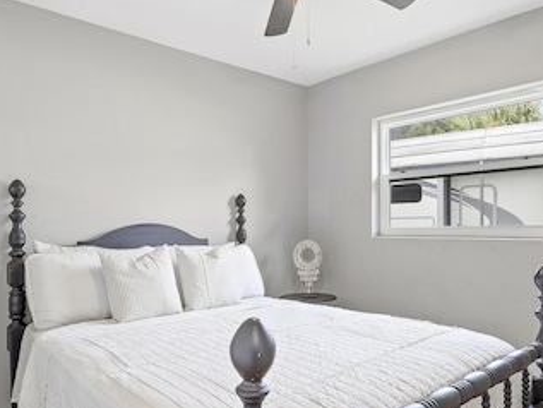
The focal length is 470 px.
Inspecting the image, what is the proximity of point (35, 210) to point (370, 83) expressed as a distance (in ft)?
8.86

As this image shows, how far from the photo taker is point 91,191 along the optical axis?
3.11 metres

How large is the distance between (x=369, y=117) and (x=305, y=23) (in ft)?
3.60

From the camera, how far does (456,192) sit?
345 cm

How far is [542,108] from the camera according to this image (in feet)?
9.82

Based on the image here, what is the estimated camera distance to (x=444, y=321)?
3.29 m

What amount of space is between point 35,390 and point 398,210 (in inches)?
110

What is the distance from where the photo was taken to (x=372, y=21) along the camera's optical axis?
3094mm

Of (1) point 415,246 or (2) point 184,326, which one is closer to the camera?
(2) point 184,326

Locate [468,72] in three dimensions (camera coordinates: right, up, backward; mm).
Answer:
(1364, 900, -3261)

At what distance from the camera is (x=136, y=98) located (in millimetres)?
3370

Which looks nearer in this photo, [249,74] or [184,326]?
[184,326]

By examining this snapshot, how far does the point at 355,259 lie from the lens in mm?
3973

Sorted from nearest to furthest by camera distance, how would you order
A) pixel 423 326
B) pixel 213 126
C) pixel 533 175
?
1. pixel 423 326
2. pixel 533 175
3. pixel 213 126

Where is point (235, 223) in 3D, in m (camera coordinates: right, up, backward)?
(-0.30, -0.17, -3.91)

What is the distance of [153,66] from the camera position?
3467 millimetres

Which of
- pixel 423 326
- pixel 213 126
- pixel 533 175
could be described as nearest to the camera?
pixel 423 326

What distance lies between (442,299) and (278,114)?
6.97 feet

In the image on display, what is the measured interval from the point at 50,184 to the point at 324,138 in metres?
2.38

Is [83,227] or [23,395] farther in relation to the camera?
[83,227]

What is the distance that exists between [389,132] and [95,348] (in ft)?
9.30

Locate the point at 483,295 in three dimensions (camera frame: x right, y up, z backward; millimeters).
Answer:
(1421, -617, -3086)

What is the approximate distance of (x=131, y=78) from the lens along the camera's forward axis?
3.35 metres
